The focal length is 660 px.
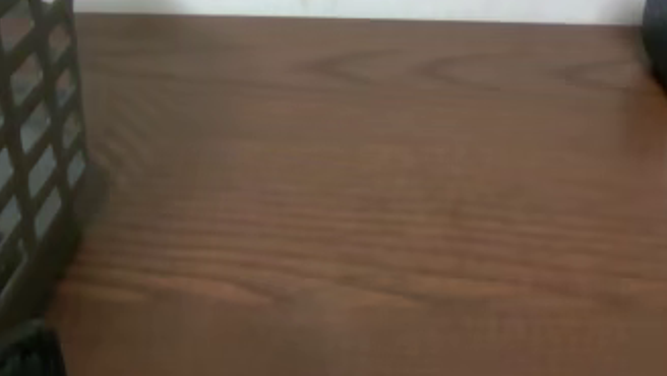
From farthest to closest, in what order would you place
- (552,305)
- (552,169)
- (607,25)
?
(607,25), (552,169), (552,305)

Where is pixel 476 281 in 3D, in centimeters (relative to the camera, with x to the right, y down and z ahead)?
(7.4, 4.7, 34.0)

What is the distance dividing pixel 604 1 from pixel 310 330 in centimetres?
42.9

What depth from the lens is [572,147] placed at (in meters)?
0.431

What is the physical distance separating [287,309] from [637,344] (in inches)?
6.48

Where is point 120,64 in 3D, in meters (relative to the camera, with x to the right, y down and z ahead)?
(-0.172, -0.101, 0.540)

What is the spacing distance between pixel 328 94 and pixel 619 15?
0.956 feet

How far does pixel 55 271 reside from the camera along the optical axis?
13.73 inches

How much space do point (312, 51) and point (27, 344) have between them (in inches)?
18.79

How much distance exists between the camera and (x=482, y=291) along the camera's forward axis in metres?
0.333

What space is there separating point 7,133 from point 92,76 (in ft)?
0.917

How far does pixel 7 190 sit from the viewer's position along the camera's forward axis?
26.9 cm

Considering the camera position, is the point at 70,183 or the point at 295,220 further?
the point at 295,220

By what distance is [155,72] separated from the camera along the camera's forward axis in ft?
1.726

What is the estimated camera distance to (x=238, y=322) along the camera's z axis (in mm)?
323

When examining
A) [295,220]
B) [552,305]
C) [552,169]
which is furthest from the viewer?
[552,169]

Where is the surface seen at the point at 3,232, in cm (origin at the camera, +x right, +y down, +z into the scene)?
(-14.0, 1.8, 29.1)

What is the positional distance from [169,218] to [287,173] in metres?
0.076

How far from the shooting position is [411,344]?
310 mm

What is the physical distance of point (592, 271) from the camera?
1.123 feet

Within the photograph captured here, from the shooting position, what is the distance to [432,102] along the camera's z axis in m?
0.480

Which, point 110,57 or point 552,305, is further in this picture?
point 110,57

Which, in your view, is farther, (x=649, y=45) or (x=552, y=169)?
(x=649, y=45)
